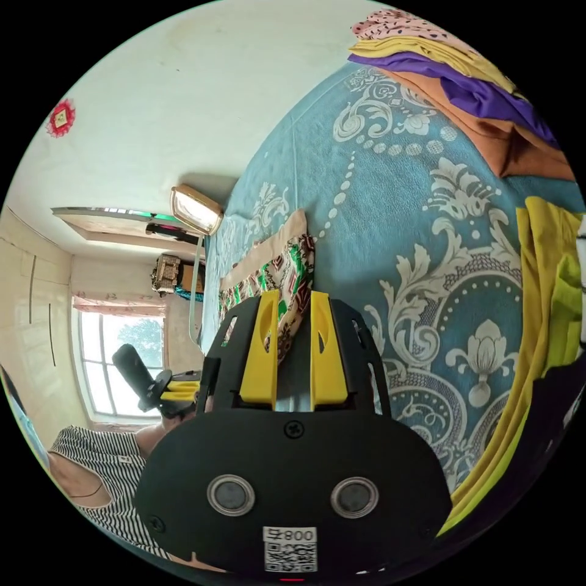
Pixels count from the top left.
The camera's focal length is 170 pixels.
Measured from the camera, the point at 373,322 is 16.6 cm away.
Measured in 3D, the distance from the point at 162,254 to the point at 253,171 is 250.5 cm.
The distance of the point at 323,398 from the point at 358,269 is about 15.8 cm.
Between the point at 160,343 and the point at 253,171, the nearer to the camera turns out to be the point at 253,171.
